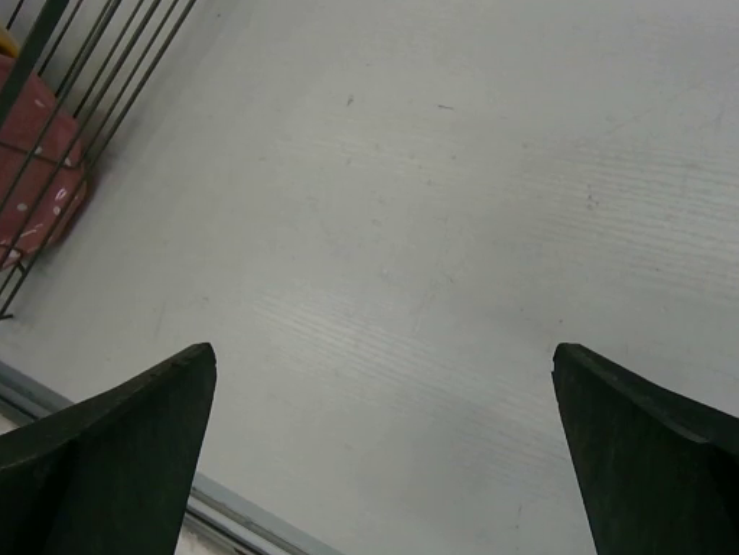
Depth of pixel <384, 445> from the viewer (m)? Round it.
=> 0.33 meters
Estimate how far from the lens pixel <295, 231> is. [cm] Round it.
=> 36 centimeters
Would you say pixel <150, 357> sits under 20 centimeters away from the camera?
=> No
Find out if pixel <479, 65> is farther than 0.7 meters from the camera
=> No
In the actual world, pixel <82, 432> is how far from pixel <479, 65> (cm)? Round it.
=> 28 centimeters
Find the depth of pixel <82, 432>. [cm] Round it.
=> 9 centimeters
